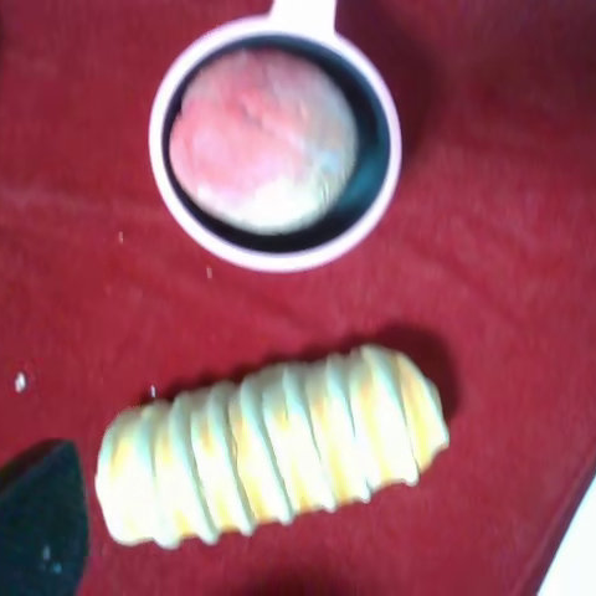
Give the along-axis distance from the fingertip plane to the container at 380,186. In inches, please.
6.9 in
wrist cam: the container at 380,186 above or below the jaws' center line, how far
In inches, please.
up 0.2 in
